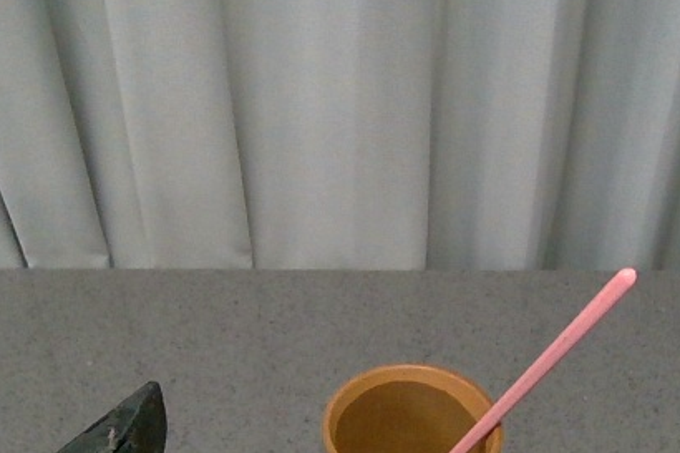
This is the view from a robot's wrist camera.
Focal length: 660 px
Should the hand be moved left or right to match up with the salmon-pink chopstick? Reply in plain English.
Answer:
From what I can see, right.
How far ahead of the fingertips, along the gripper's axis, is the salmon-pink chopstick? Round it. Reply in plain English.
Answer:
Roughly 10cm.
